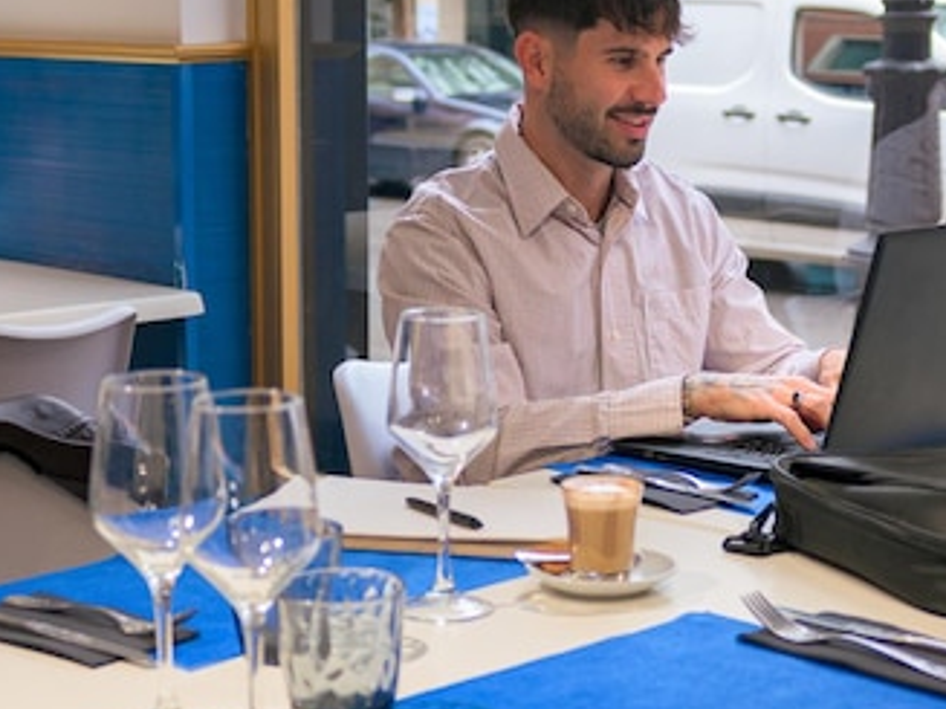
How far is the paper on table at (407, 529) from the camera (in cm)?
249.4
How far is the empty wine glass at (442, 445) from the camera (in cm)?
212.9
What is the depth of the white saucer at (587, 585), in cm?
220.3
